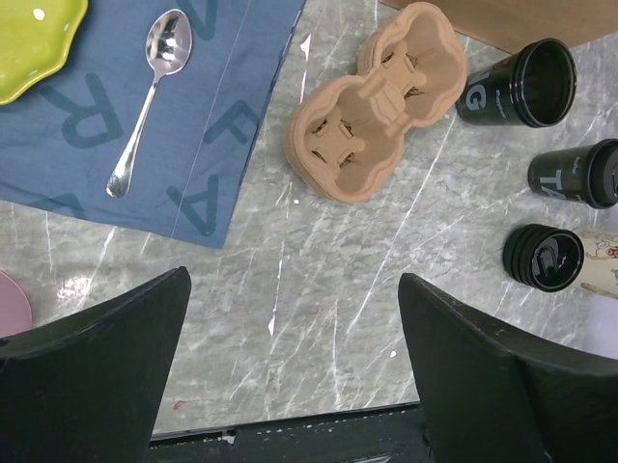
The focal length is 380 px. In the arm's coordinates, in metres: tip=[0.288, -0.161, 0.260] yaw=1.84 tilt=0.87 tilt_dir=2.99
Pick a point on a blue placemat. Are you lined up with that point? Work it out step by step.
Blue placemat: at (65, 132)
Where the gripper would land, going straight down: (192, 226)
Error right in the picture: about -0.103 m
Error up in the picture: about 0.082 m
Picture right, in the arm's axes = (cos(yaw), sin(yaw)) = (cos(1.84), sin(1.84)) = (-0.266, 0.964)
Picture up, in the arm's axes = (-sin(yaw), cos(yaw)) = (-0.964, -0.266)
Move = error right * picture right + error up * picture up = -0.103 * (-0.266, 0.964) + 0.082 * (-0.964, -0.266) = (-0.052, -0.121) m
Goal = tip + move = (0.288, -0.161) + (-0.052, -0.121) = (0.236, -0.282) m
Distance to move = sqrt((-0.052)^2 + (-0.121)^2) = 0.132 m
Lined up (within 0.02 m)? 0.132 >= 0.02, so no
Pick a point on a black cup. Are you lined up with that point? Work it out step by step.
Black cup: at (522, 79)
Where the gripper would land, going straight down: (192, 226)
Error right in the picture: about 0.308 m
Error up in the picture: about 0.151 m
Picture right, in the arm's axes = (cos(yaw), sin(yaw)) = (cos(1.84), sin(1.84)) = (-0.266, 0.964)
Picture up, in the arm's axes = (-sin(yaw), cos(yaw)) = (-0.964, -0.266)
Move = error right * picture right + error up * picture up = 0.308 * (-0.266, 0.964) + 0.151 * (-0.964, -0.266) = (-0.227, 0.257) m
Goal = tip + move = (0.288, -0.161) + (-0.227, 0.257) = (0.061, 0.096) m
Distance to move = sqrt((-0.227)^2 + 0.257^2) = 0.343 m
Lined up (within 0.02 m)? 0.343 >= 0.02, so no
